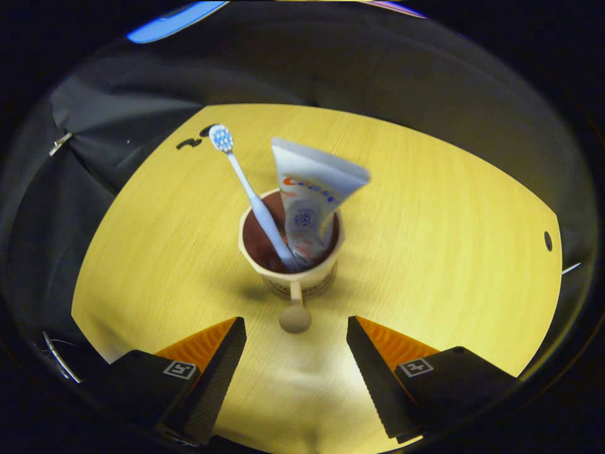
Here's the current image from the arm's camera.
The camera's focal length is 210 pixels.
Input: How far is the surface at 154,216 away from the surface at 182,261 (cm)?
Output: 12.5 centimetres.
Input: Determine whether the surface at 154,216 is located at a distance greater than 50 centimetres from the camera. True or false?
Output: False.
Input: hey which is further back, the surface at 256,275 or the surface at 183,181
Output: The surface at 183,181.
Input: From the camera, how far is the surface at 414,301 (cm)?
Output: 19.9 centimetres.
Input: is the surface at 443,154 more distant from the lens than the surface at 182,261
True or false?
Output: True.
Input: Work out how far the surface at 367,335 is from the surface at 183,181. I need it in cm.
Output: 36.7 centimetres.
Input: Give me the depth of the surface at 367,335. I need it in cm.
Output: 10.7 centimetres.
